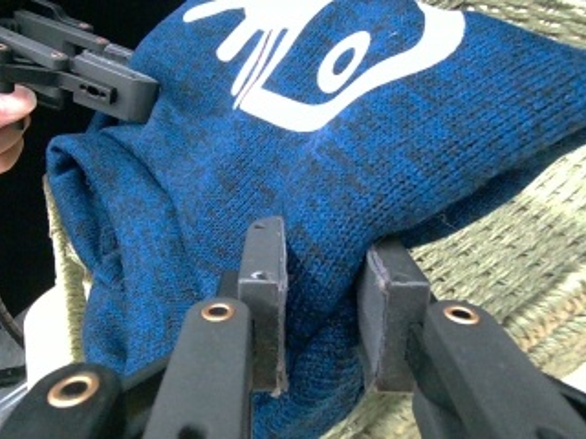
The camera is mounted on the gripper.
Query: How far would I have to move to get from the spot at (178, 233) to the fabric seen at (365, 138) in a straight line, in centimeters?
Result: 9.5 centimeters
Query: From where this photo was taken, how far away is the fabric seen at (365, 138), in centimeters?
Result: 9.0 centimeters
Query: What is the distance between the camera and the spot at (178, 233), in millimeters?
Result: 159 millimeters
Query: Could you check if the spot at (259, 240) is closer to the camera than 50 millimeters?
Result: nope
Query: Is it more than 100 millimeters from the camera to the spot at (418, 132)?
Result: nope
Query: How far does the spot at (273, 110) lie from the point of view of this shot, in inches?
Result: 5.4 inches
